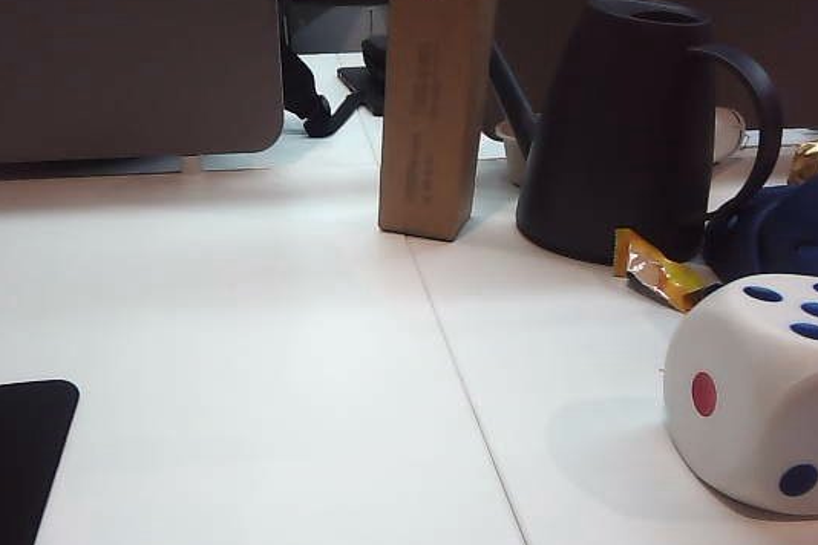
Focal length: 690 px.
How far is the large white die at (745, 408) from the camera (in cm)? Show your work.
Physical size ≈ 10.2 cm
Opposite edges: (745, 279), (745, 502)
Size in the image = 502 - 279 = 223 px
Distance from the camera = focal length × physical size / size in the image = 690 × 10.2 / 223 = 31.6 cm
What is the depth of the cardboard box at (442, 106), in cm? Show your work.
Physical size ≈ 7.6 cm
Opposite edges: (386, 104), (484, 109)
Size in the image = √((484 - 386)² + (109 - 104)²) = 98 px
Distance from the camera = focal length × physical size / size in the image = 690 × 7.6 / 98 = 53.5 cm
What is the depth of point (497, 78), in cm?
60.9
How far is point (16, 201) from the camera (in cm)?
67.5
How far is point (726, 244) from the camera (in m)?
0.492
